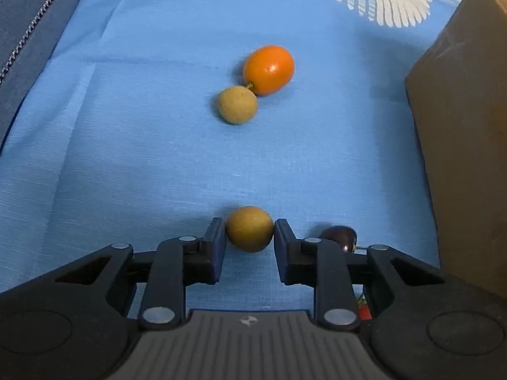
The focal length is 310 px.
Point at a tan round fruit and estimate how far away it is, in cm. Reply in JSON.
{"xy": [249, 226], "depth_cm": 14.3}
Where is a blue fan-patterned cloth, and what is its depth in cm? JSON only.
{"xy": [118, 146], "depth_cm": 20.0}
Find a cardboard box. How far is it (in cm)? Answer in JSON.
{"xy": [500, 92], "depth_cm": 15.6}
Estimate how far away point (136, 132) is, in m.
0.21
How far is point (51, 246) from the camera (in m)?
0.16
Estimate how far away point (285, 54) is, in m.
0.23
